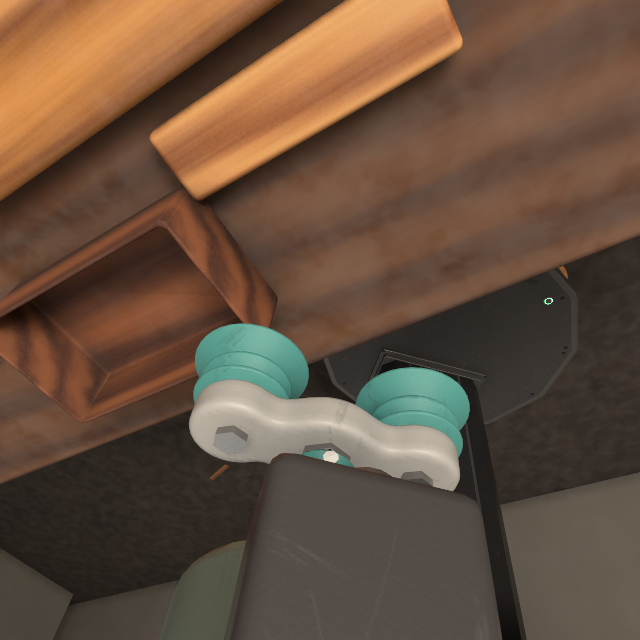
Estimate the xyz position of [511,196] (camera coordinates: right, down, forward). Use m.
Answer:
(0.146, -0.094, 0.405)

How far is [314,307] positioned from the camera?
486mm

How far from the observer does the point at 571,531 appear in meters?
1.703

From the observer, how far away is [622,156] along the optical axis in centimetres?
37.9

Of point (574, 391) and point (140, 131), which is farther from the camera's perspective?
point (574, 391)

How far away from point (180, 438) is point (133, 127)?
1591 mm

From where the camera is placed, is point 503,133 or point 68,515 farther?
point 68,515

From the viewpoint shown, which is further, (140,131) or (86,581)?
(86,581)

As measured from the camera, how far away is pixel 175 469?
196.1cm

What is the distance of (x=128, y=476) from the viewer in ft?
6.617

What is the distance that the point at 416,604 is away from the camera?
2.44 inches

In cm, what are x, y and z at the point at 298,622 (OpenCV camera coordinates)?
(-0.2, 3.3, 5.7)

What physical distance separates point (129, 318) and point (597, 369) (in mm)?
1379

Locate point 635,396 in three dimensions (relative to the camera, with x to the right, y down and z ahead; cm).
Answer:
(91.4, 22.2, 153.4)

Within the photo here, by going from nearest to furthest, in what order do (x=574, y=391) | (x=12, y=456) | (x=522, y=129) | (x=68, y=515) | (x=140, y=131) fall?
(x=522, y=129)
(x=140, y=131)
(x=12, y=456)
(x=574, y=391)
(x=68, y=515)

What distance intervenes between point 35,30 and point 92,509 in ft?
7.265

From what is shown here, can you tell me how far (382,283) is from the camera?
1.519 ft

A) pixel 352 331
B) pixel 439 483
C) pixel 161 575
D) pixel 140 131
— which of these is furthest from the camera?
pixel 161 575

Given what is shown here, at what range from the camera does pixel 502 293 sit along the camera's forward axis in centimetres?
107.1

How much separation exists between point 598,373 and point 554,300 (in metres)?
0.563

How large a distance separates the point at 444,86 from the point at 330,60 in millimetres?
82

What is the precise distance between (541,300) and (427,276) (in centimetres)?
71.3

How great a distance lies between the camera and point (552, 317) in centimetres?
109.4
